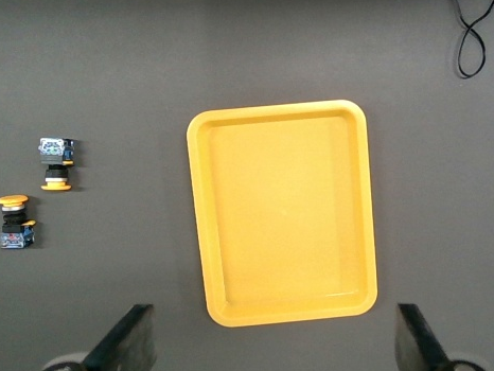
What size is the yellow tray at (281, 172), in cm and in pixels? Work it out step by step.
Real size ≈ 33.4 cm
Edge pixels: (274, 106), (292, 321)
Size in pixels = √((292 - 274)² + (321 - 106)²) = 216 px
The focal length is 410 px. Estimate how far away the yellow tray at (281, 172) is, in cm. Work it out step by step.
Distance = focal length · real size / size in pixels = 410 · 33.4 / 216 = 63.4 cm
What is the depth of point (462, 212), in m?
0.657
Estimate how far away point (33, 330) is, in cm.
66.5
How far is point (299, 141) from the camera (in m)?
0.638
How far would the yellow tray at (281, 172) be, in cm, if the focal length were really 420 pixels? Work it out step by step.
Distance = focal length · real size / size in pixels = 420 · 33.4 / 216 = 64.9 cm
